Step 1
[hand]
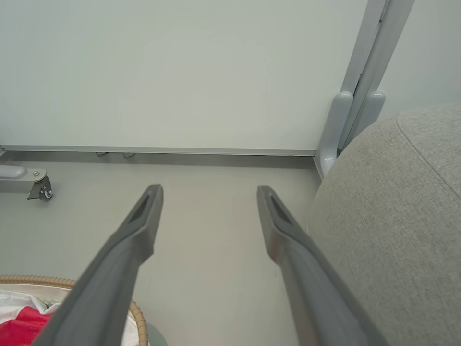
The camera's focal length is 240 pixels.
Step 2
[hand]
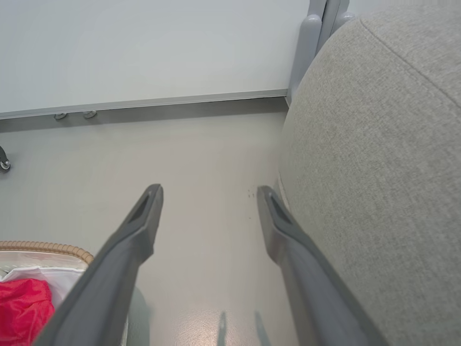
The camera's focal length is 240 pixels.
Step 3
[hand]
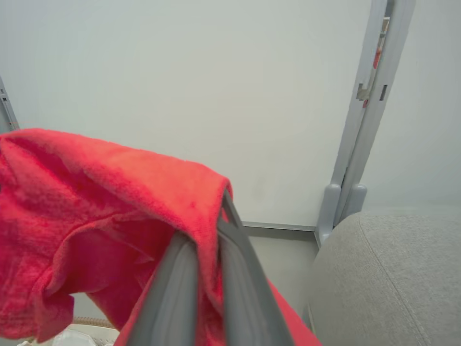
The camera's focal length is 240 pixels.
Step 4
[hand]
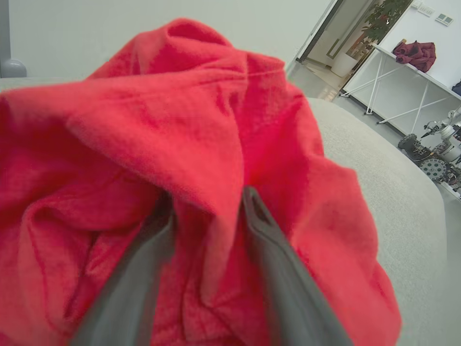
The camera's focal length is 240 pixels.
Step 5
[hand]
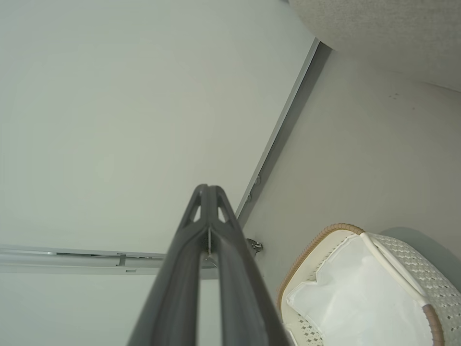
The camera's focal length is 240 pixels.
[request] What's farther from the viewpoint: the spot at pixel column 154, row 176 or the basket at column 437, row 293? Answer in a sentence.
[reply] The spot at pixel column 154, row 176 is more distant.
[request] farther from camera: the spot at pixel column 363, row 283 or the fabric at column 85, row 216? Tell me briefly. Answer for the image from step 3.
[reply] The spot at pixel column 363, row 283.
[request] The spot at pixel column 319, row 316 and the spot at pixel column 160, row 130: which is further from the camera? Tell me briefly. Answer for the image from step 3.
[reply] Farther: the spot at pixel column 160, row 130
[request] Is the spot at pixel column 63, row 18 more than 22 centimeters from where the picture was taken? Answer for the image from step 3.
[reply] Yes
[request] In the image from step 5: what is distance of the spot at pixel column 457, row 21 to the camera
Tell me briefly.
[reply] Around 17.2 centimeters.
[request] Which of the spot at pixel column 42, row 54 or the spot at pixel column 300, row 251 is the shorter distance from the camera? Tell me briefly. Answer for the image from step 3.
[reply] The spot at pixel column 42, row 54.
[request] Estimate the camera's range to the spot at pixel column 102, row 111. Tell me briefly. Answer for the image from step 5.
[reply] 59.7 centimeters.
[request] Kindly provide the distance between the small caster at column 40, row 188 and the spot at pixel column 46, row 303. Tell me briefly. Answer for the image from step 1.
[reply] Straight line: 35.1 centimeters.
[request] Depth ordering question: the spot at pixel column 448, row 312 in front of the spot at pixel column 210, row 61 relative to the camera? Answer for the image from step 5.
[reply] Yes
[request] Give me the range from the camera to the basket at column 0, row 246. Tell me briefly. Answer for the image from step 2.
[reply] Depth: 25.2 centimeters.
